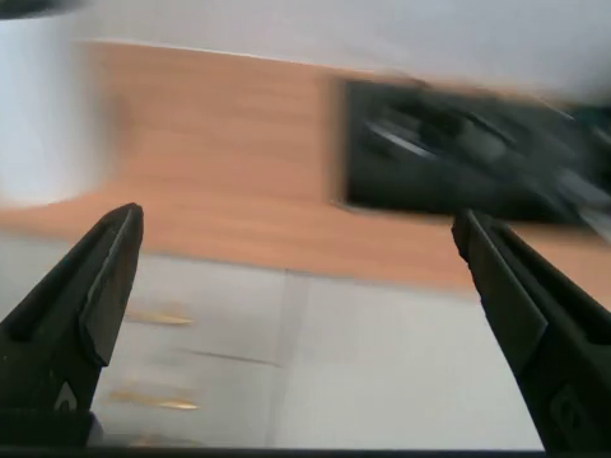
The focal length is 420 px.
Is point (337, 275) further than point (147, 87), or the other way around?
point (147, 87)

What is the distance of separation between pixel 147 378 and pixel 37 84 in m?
0.460

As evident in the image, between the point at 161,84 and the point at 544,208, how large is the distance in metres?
0.638

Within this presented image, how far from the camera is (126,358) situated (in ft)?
1.982

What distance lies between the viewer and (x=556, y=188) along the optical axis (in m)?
0.580

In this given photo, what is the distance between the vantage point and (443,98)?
0.727 metres

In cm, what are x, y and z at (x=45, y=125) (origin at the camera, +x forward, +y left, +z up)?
(43.7, 28.9, 11.5)

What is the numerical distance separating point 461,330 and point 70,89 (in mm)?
565

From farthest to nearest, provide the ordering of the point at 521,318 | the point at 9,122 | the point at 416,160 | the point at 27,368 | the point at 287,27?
the point at 287,27
the point at 416,160
the point at 9,122
the point at 521,318
the point at 27,368

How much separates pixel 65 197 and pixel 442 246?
444 millimetres

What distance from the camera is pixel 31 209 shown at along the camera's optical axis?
0.451 m

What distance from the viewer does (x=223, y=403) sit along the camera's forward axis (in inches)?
26.95

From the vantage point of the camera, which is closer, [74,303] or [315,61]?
[74,303]

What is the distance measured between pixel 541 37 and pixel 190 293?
89.1 cm

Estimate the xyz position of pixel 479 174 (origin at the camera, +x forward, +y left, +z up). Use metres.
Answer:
(0.595, -0.236, 0.074)

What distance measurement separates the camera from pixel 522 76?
3.151 ft

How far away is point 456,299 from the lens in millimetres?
514

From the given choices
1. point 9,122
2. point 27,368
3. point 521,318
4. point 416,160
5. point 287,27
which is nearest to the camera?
point 27,368

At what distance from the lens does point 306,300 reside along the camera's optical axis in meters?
0.516

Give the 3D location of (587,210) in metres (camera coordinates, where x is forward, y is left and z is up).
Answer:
(0.550, -0.350, 0.023)

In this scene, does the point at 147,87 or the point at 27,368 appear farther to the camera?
the point at 147,87

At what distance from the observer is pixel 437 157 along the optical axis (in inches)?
24.38

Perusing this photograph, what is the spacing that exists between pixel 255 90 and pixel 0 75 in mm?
442
